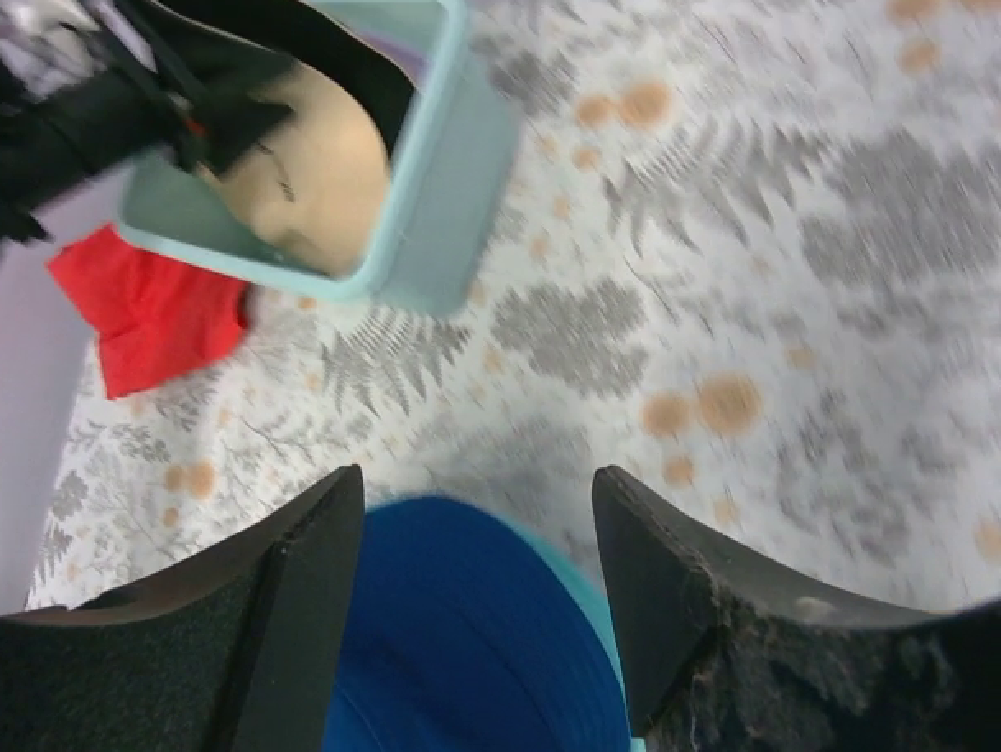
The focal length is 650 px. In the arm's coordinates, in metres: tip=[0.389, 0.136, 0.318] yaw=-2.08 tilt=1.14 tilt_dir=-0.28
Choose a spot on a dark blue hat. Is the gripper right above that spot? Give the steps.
Dark blue hat: at (477, 675)
Spot straight below the gripper: (698, 511)
Error right in the image ≈ -0.068 m
Error up in the image ≈ -0.075 m
Image right, in the arm's axes = (cos(yaw), sin(yaw)) = (cos(-2.08), sin(-2.08)) = (-0.487, -0.873)
Image up, in the arm's axes = (-sin(yaw), cos(yaw)) = (0.873, -0.487)
Move = error right × image right + error up × image up = -0.068 × (-0.487, -0.873) + (-0.075) × (0.873, -0.487) = (-0.032, 0.096) m
New position = tip + move = (0.389, 0.136) + (-0.032, 0.096) = (0.357, 0.232) m
Distance to move = √((-0.032)² + 0.096²) = 0.101 m
Lined up (within 0.02 m)? 0.101 ≥ 0.02, so no
